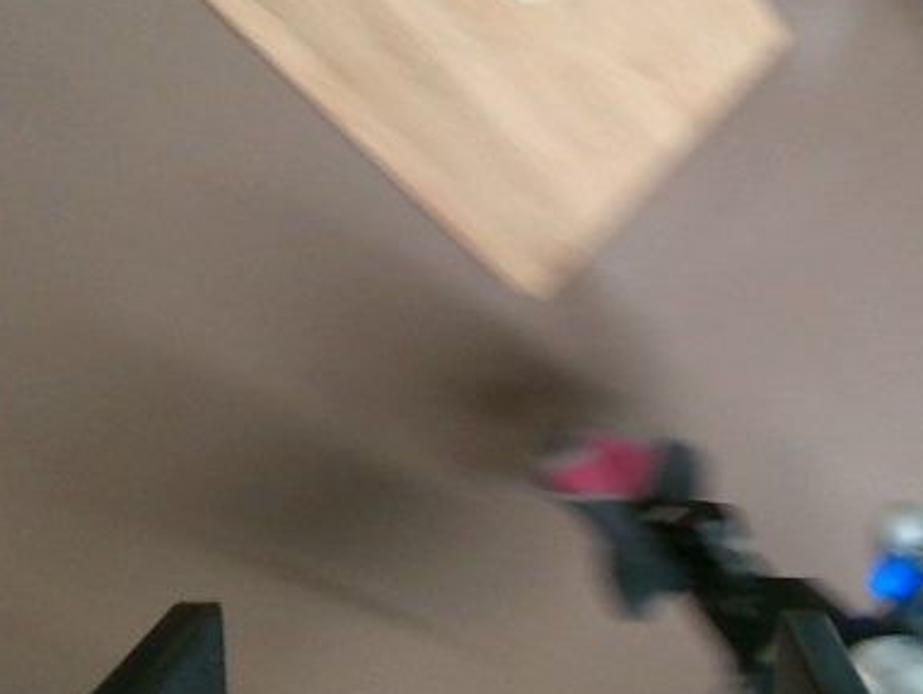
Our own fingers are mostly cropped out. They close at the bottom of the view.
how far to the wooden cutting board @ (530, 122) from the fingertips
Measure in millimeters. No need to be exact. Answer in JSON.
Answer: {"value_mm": 430}
